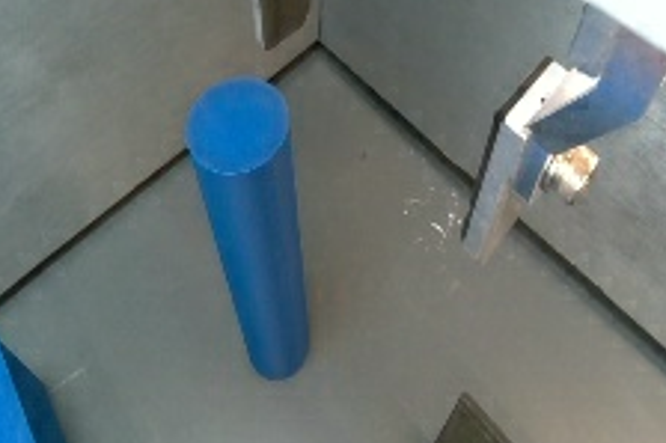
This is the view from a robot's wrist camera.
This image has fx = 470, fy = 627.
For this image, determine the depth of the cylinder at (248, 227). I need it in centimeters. 19.2 centimeters.
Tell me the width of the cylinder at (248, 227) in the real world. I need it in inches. 1.4 inches.
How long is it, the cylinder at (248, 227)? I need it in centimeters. 14.7 centimeters.
